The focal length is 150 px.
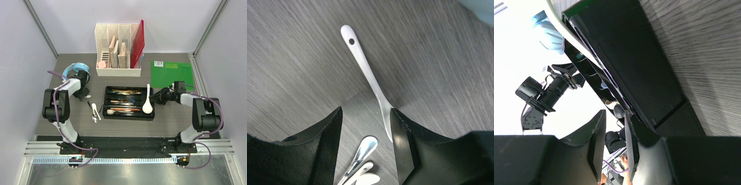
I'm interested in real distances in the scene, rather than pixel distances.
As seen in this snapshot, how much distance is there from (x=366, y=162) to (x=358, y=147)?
0.03 metres

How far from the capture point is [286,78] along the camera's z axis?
0.472 feet

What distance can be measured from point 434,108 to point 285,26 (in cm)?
15.6

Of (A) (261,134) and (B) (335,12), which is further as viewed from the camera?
(A) (261,134)

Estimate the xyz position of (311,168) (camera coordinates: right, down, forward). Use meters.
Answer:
(-0.026, 0.033, 0.066)

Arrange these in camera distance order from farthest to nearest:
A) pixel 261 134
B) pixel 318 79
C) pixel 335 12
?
pixel 261 134 → pixel 318 79 → pixel 335 12

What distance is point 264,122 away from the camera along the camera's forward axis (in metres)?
0.17

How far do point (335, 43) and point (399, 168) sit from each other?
0.369ft

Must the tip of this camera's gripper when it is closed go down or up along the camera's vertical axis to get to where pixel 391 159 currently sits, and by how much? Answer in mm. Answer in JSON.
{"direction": "down", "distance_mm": 64}

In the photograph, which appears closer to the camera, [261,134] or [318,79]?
[318,79]

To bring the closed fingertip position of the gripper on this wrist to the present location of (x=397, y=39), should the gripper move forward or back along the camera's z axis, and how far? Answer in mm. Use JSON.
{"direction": "back", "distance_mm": 23}

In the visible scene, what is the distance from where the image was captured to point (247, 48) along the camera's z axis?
13.3 centimetres

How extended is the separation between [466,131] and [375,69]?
0.403ft

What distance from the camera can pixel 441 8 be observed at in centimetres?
11.6

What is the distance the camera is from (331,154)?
102 mm

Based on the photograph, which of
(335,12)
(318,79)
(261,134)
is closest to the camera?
(335,12)

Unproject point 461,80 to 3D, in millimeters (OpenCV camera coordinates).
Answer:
(85, -12, 140)

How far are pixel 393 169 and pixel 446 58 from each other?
0.15 metres

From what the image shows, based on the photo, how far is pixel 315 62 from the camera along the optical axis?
0.14 meters

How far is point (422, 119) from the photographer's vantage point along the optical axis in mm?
160

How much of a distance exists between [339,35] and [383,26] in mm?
37

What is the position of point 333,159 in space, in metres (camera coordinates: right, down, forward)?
(-0.027, 0.048, 0.110)

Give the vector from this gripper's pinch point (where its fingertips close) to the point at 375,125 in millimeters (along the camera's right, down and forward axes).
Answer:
(9, 17, 15)

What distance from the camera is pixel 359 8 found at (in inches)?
4.63

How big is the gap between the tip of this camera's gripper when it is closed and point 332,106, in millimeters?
37

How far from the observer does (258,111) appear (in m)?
0.16
